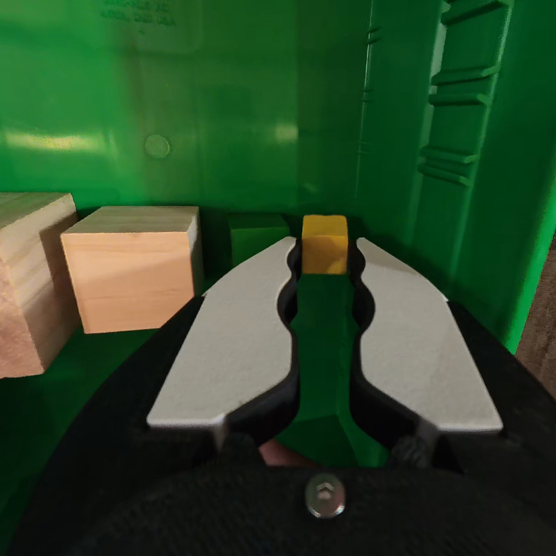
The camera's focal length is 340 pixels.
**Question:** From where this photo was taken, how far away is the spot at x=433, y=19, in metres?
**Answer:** 0.100

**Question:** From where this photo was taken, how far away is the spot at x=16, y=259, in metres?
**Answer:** 0.116

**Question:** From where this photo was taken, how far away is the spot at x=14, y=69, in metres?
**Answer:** 0.132

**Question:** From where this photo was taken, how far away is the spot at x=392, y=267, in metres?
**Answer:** 0.106

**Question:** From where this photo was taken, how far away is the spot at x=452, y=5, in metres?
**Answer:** 0.094

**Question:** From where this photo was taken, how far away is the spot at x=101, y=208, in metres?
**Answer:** 0.150

